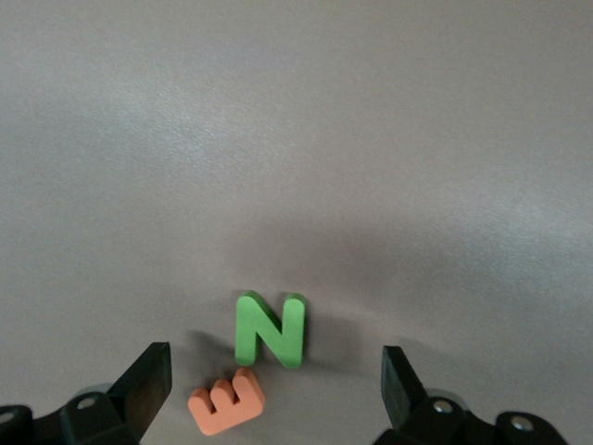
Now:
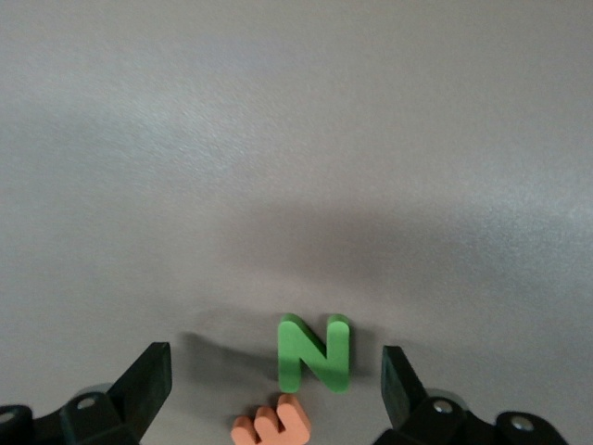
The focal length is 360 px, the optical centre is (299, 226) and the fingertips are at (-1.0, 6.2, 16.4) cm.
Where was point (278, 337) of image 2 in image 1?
[236, 312]
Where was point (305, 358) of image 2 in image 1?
[261, 333]
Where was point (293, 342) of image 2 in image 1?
[250, 317]
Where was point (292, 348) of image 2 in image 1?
[249, 322]
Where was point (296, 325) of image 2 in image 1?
[254, 301]
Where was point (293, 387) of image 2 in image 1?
[248, 361]
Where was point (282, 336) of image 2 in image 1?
[240, 311]
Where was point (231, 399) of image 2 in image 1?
[191, 371]
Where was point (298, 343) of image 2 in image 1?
[255, 319]
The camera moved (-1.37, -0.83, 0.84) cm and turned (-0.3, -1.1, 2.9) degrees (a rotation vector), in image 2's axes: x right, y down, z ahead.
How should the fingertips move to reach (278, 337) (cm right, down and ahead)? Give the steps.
In image 1: (236, 312)
Lens distortion: small
With the camera's turn undone = (236, 312) rotated by (0.3, 1.1, -2.9) degrees = (248, 313)
Disparity in x = 248 − 278 = -30 px
Pixels from centre = 248 − 299 = -51 px
Depth = (focal length × move right − pixels from centre × move ahead) ÷ disparity = (360 × (-1.37) − (-51) × 0.84) ÷ (-30) = (-493.2 − (-42.84)) ÷ (-30) = -450.36 ÷ (-30) = 15.0 cm
Right of the camera = (x − centre x) × depth ÷ focal length = (278 − 299) × 15.0 ÷ 360 = -0.9 cm
Down from the camera = (y − centre y) × depth ÷ focal length = (337 − 226) × 15.0 ÷ 360 = 4.6 cm
From the fingertips = (right, down, depth) − fingertips = (-0.9, 4.6, 15.0) − (-1.0, 6.2, 16.4) = (0.1, -1.6, -1.4) cm
Between the fingers? maybe
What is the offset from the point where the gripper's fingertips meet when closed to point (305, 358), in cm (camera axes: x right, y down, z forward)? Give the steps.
In image 1: (261, 333)
Lens distortion: small
With the camera's turn undone = (261, 333) rotated by (0.3, 1.1, -2.9) degrees = (273, 332)
Disparity in x = 273 − 305 = -32 px
Pixels from centre = 273 − 299 = -26 px
Depth = (focal length × move right − pixels from centre × move ahead) ÷ disparity = (360 × (-1.37) − (-26) × 0.84) ÷ (-32) = (-493.2 − (-21.84)) ÷ (-32) = -471.36 ÷ (-32) = 14.7 cm
Right of the camera = (x − centre x) × depth ÷ focal length = (305 − 299) × 14.7 ÷ 360 = 0.2 cm
Down from the camera = (y − centre y) × depth ÷ focal length = (358 − 226) × 14.7 ÷ 360 = 5.4 cm
From the fingertips = (right, down, depth) − fingertips = (0.2, 5.4, 14.7) − (-1.0, 6.2, 16.4) = (1.2, -0.8, -1.7) cm
Between the fingers? yes
